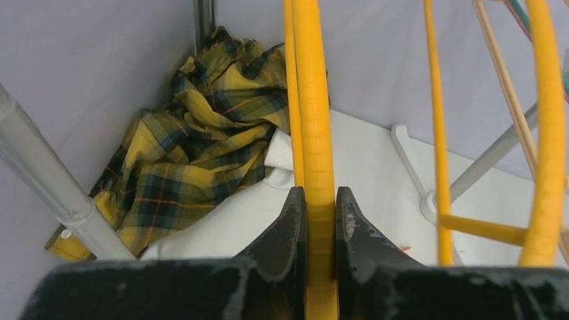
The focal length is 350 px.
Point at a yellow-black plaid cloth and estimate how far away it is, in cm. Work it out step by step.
Position in the image: (187, 158)
Edges: (163, 108), (248, 186)
Size in the image = √((248 − 163)² + (186 − 108)²) = 115 px
Physical size ≈ 19.3 cm
Distance = focal length × physical size ÷ size in the image = 350 × 19.3 ÷ 115 = 58.7 cm
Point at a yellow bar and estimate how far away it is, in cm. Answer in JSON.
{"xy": [315, 118], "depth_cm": 11.5}
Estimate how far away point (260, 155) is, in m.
0.58
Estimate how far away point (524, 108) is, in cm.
62.5
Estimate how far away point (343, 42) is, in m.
0.61
